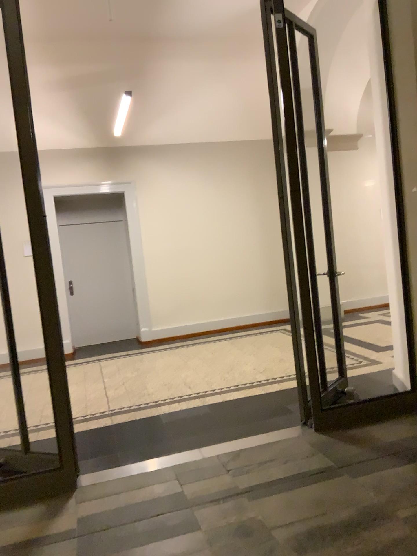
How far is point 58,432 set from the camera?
292 cm

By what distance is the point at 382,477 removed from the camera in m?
2.59

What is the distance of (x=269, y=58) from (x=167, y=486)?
284 centimetres

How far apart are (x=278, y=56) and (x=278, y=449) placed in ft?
8.74

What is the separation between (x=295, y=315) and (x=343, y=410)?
0.78 metres

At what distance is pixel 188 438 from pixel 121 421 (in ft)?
2.37

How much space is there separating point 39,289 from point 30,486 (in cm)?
122

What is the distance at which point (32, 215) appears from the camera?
280 centimetres

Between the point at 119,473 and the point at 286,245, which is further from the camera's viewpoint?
the point at 286,245

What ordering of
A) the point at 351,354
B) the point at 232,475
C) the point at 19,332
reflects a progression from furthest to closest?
the point at 351,354, the point at 19,332, the point at 232,475

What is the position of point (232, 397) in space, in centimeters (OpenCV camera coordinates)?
(22, 113, 418)

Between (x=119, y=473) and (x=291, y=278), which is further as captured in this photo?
(x=291, y=278)

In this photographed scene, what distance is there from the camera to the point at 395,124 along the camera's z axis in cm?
346

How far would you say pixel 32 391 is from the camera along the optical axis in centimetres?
440

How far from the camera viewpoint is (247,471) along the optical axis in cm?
283

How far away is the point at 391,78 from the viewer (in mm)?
3416

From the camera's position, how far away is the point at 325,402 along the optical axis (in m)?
3.45

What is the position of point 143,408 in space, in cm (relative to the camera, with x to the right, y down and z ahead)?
(-57, 122, 414)

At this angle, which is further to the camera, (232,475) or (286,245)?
(286,245)

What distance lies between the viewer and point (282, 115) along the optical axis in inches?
126

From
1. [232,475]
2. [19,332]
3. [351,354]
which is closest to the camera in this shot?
[232,475]

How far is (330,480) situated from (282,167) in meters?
2.06

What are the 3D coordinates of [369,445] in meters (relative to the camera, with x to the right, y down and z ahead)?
(1.04, 1.12, 2.98)
